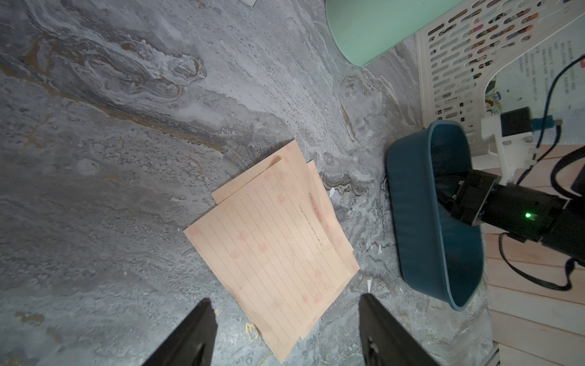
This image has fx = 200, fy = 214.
Give the horizontal offset in the image from the fingertips to the tan lined sheet located at [265, 247]. No need to be exact.
Answer: Just about 2 cm to the left.
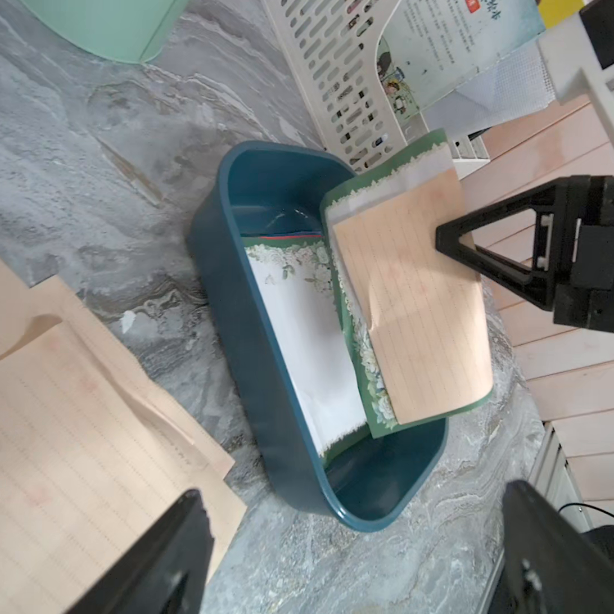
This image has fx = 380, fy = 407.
Give the horizontal offset in the image from the fingertips to the tan lined sheet located at [420, 294]. No need to be exact.
Answer: Just about 4 cm to the right.
